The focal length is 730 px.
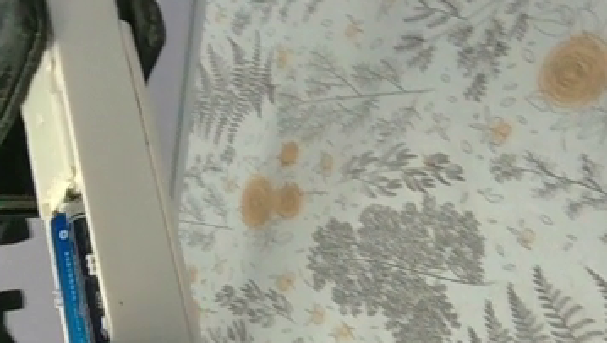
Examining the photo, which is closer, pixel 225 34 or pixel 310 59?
pixel 310 59

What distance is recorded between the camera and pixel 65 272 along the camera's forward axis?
0.515ft

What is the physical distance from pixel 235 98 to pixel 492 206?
280 millimetres

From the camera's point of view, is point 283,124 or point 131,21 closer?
point 131,21

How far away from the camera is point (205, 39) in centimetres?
72.1

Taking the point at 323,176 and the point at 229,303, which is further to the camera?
the point at 229,303

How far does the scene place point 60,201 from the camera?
0.161m

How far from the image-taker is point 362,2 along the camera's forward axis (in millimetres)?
575

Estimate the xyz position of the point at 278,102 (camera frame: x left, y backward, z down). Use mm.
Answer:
(24, -632, -57)

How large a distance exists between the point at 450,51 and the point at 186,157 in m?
0.304

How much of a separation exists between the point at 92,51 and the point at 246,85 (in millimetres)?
505

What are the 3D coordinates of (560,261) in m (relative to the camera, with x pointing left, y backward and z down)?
(-0.141, -0.440, 0.052)

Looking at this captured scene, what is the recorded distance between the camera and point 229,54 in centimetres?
69.1

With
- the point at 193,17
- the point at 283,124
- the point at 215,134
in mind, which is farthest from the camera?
the point at 193,17

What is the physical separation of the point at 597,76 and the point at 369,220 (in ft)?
0.570

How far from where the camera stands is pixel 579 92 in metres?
0.447

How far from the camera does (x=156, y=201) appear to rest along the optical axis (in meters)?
0.156

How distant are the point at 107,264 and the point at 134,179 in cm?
2.1

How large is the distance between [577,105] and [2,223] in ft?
1.042

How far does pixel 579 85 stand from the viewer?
17.61 inches

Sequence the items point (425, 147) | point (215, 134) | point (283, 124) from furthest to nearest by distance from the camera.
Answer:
point (215, 134)
point (283, 124)
point (425, 147)

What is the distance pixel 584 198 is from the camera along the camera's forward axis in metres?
0.436

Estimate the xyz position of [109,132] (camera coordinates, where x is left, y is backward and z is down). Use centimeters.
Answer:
(4.3, -15.9, -0.9)
